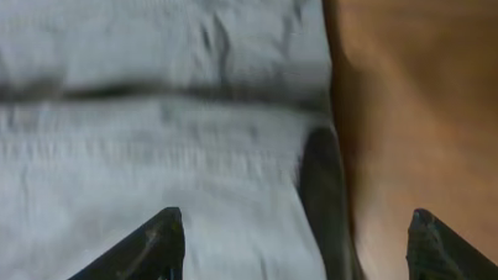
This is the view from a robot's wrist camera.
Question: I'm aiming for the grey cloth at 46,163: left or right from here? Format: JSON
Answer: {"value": "left"}

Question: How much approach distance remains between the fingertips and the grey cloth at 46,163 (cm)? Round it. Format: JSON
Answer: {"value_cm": 12}

